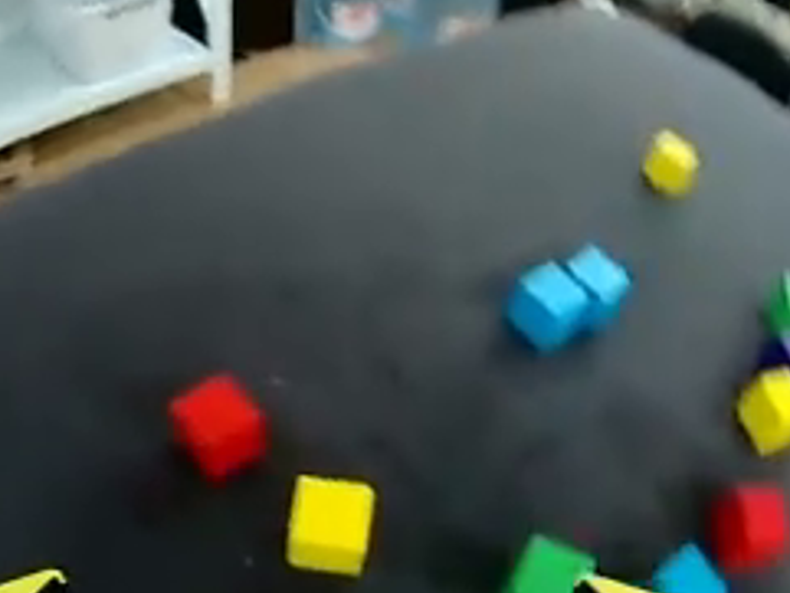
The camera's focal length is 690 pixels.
What's the red cube at column 214, row 417's width, in cm? A rough figure will do.
=> roughly 3 cm
Estimate the camera's range to the red cube at column 214, row 417. Measure in cm. A rough figure will do.
=> roughly 30 cm
